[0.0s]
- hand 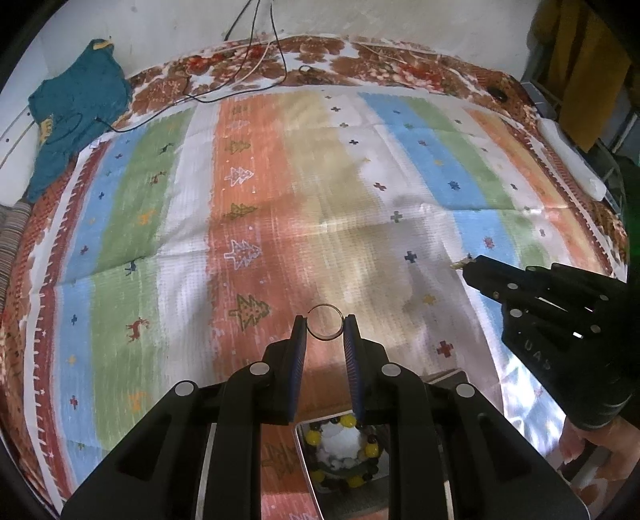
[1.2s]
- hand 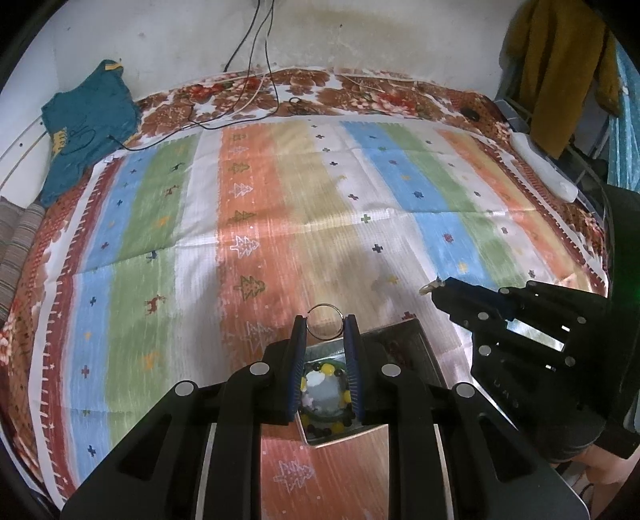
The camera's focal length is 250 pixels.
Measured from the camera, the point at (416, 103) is 741 mm away.
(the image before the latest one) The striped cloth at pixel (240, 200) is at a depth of 301 mm.
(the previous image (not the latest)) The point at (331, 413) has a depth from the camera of 191 mm.
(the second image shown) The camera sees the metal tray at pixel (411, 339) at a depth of 240 mm.
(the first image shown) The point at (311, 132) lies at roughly 377 mm from the camera.
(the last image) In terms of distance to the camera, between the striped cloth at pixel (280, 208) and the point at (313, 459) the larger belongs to the striped cloth at pixel (280, 208).
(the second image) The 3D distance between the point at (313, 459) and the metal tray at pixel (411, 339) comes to 165 mm.
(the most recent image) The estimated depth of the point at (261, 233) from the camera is 354 mm.
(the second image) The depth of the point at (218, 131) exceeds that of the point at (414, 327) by 283 mm.
